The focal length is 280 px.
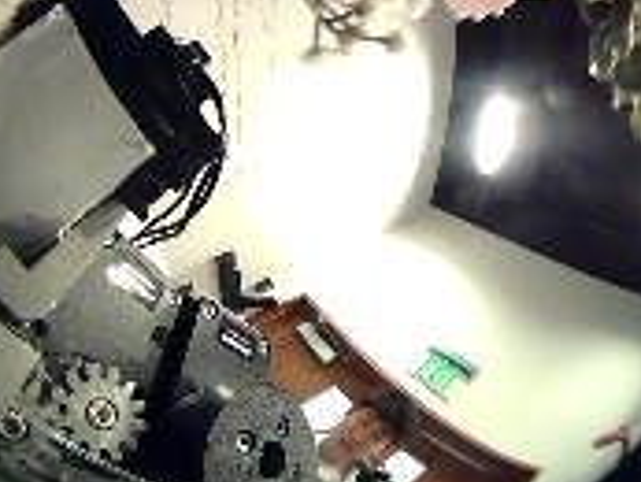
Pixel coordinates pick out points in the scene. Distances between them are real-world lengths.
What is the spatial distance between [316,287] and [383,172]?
86.1 cm

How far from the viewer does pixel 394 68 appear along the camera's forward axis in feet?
4.905

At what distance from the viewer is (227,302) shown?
1.607m

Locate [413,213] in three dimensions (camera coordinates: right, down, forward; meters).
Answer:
(0.780, -0.192, 2.455)

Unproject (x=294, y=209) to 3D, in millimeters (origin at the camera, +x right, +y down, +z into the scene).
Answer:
(-140, -168, 1579)

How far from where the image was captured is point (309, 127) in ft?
4.403

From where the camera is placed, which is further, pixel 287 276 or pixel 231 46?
pixel 287 276

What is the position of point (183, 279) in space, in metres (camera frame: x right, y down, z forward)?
(-0.658, 0.240, 1.397)

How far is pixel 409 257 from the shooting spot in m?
2.088

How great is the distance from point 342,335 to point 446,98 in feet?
6.036

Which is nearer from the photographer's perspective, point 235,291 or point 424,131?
point 235,291

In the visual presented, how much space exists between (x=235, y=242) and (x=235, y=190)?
0.297 m

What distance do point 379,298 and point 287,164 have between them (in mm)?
1014

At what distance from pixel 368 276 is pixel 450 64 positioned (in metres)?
1.680

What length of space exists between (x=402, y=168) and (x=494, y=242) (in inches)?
36.02

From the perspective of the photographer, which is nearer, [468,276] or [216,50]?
[216,50]

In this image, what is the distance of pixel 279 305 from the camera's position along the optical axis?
179.5 cm

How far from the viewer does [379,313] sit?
177.8 cm

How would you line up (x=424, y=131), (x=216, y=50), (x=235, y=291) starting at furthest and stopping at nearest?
1. (x=424, y=131)
2. (x=235, y=291)
3. (x=216, y=50)

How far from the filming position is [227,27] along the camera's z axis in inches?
32.40

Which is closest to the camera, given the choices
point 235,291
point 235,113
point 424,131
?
point 235,113

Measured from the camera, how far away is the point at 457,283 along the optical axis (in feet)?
6.103

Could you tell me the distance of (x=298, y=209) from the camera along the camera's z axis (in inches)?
62.97
